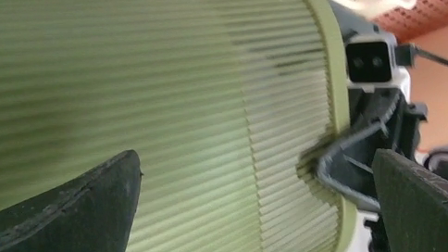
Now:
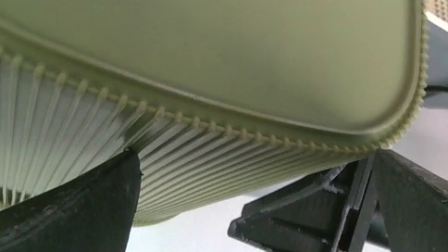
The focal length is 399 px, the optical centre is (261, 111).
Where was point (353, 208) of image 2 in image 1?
hidden
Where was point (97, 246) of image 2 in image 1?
on the gripper
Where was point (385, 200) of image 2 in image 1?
on the gripper
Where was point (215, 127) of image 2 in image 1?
moved
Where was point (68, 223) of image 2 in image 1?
on the gripper
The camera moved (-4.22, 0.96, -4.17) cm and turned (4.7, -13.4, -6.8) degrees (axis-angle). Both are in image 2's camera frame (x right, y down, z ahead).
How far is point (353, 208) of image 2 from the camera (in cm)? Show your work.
Match in image 1: hidden, so can't triangulate
Depth ≈ 29.0 cm
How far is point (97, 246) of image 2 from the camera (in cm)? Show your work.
Match in image 1: it moves with the camera, so can't triangulate
Depth ≈ 11.0 cm
